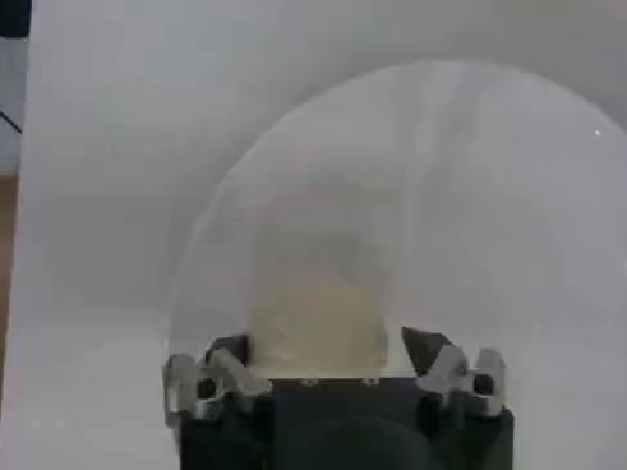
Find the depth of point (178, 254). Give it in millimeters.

233

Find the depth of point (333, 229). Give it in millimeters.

237

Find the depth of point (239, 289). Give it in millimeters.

227

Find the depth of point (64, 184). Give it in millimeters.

224

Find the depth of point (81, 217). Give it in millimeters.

225

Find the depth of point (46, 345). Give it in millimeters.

224

